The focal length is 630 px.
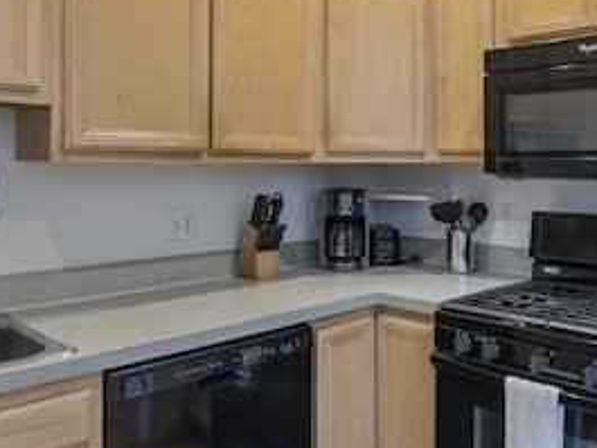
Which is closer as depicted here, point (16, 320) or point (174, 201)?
point (16, 320)

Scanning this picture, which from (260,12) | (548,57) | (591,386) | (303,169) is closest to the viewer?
(591,386)

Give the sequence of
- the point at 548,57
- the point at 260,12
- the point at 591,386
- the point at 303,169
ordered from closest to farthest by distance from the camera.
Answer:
the point at 591,386
the point at 548,57
the point at 260,12
the point at 303,169

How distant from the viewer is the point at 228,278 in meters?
2.63

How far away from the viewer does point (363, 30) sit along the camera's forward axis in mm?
2420

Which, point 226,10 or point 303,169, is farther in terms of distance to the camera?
point 303,169

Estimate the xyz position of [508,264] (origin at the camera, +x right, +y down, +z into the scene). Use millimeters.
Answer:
(868, 169, 2498)

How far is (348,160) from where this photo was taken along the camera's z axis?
8.18 ft

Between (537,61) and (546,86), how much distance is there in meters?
0.09

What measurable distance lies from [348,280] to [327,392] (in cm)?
48

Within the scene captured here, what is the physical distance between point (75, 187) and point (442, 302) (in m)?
1.29

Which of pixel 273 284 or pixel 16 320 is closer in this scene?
pixel 16 320

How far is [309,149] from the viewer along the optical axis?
96.2 inches

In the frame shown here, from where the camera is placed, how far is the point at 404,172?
2924 mm

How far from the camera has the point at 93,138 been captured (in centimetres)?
198

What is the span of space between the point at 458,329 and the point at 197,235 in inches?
44.6

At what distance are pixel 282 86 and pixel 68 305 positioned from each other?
102cm

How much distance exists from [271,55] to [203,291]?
2.91ft

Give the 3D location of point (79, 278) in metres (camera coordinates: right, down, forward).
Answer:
(-0.70, 0.17, 2.32)

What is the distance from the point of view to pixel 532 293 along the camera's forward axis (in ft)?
6.84

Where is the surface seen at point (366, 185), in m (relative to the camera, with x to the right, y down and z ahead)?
(0.34, -0.19, 3.07)

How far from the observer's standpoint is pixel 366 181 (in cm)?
307

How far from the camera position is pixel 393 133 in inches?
95.8
